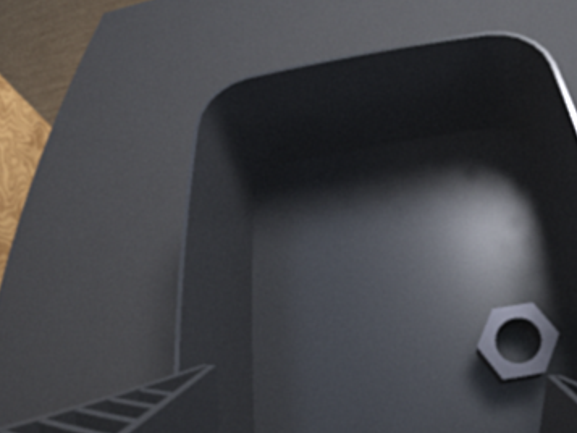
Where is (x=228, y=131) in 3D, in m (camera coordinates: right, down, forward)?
(-0.031, -0.043, 0.258)

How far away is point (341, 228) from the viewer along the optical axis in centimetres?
26.9

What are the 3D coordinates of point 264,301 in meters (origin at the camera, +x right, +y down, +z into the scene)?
(-0.013, 0.044, 0.264)

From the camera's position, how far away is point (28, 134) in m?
0.628

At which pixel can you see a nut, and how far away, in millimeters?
[526, 322], 206 millimeters

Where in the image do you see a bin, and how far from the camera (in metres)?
[398, 269], 0.249 metres

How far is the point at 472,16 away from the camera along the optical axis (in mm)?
315

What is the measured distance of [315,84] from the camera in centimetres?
24.1

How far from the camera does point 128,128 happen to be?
36.4cm

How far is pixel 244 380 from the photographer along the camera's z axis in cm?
23.7

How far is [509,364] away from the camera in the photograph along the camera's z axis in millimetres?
195

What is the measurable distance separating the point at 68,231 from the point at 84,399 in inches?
4.68

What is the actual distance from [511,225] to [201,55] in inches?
10.28

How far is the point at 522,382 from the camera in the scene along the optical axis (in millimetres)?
205
